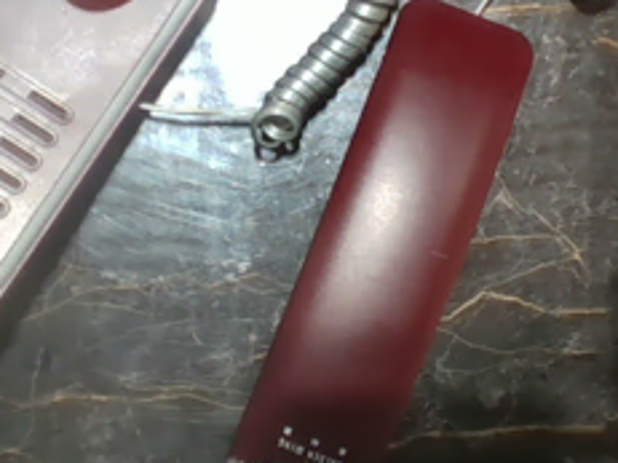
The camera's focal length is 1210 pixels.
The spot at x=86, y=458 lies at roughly 0.257 metres from the camera.
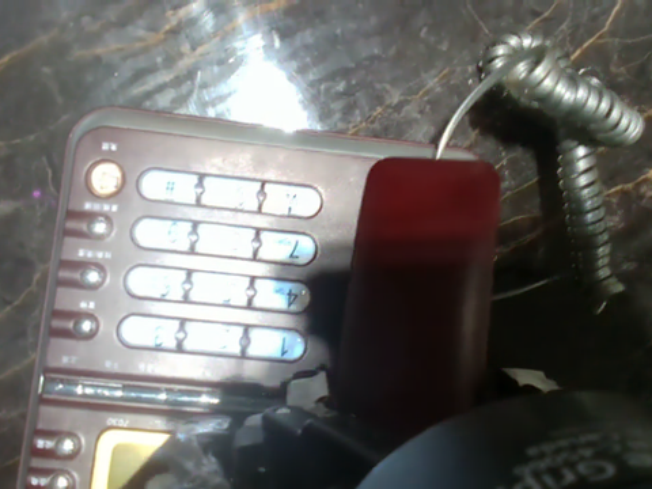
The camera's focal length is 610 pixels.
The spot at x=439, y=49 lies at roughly 0.266 metres from the camera.
